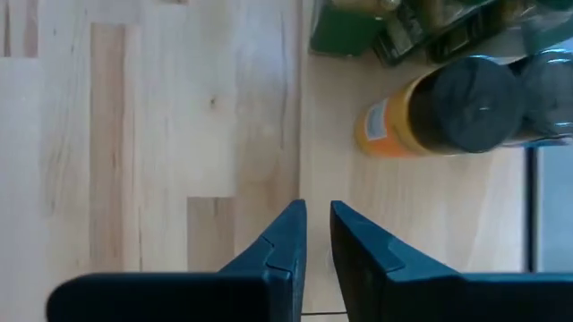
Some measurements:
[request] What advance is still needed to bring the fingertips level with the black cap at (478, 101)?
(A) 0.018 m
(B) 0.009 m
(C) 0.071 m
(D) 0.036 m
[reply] (D) 0.036 m
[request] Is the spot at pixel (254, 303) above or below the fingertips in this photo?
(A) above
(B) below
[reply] (B) below
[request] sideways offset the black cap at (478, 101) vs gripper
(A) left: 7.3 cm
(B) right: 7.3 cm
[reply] (B) right: 7.3 cm
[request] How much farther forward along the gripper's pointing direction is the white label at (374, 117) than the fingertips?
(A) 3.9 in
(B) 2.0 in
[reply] (A) 3.9 in
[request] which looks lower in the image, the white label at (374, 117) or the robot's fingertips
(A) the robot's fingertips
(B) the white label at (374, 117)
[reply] (A) the robot's fingertips
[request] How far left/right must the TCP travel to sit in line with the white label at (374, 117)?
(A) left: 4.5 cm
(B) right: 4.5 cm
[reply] (B) right: 4.5 cm
